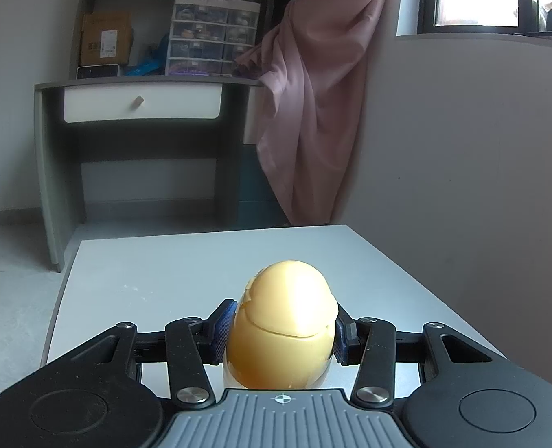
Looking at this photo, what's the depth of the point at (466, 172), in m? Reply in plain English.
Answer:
Estimated at 0.89 metres.
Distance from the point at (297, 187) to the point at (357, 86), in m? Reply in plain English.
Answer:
Roughly 0.62 metres in a straight line.
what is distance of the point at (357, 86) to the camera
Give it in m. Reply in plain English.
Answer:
Close to 1.34 metres.
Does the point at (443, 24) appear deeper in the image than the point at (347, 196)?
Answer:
No.
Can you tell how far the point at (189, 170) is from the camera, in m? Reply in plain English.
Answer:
That's 2.16 metres.
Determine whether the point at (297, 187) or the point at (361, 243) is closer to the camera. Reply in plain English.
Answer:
The point at (361, 243), it seems.
